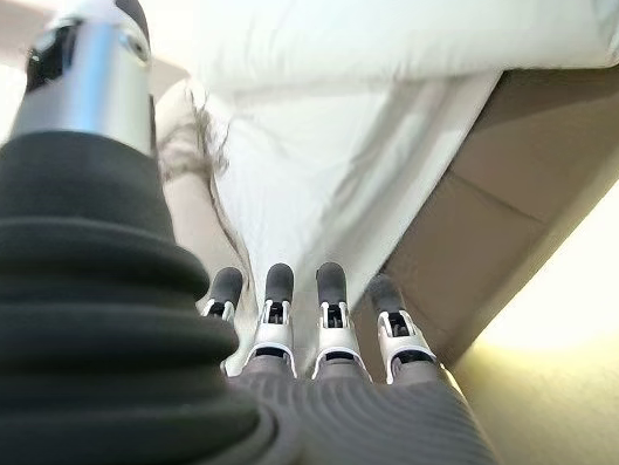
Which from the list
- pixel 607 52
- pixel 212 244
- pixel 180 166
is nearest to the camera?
pixel 607 52

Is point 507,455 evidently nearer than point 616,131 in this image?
No

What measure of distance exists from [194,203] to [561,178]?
30.63 inches

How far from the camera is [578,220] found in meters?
0.518

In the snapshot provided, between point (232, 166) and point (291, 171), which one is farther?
point (232, 166)

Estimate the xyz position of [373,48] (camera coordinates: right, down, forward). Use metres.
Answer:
(0.084, -0.245, 0.485)

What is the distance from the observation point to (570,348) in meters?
0.616

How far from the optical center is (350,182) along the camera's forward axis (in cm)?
59.4

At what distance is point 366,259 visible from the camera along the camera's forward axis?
686mm

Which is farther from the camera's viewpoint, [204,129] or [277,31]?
[204,129]

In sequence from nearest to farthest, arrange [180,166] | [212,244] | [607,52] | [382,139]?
[607,52] → [382,139] → [212,244] → [180,166]

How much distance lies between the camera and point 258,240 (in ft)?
2.479

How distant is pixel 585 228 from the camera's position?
545 millimetres

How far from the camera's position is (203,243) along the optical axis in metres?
0.815

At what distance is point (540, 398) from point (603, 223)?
0.306 metres

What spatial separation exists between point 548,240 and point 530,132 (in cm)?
15.2

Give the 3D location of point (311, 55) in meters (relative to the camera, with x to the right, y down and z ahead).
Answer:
(0.002, -0.281, 0.568)

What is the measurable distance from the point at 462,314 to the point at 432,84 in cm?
35.6

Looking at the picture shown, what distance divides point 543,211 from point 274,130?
521 millimetres

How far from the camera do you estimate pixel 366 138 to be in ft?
1.841

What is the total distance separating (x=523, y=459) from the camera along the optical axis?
0.625m

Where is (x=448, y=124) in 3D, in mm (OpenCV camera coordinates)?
(213, -166, 572)

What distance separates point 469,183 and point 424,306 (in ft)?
0.711
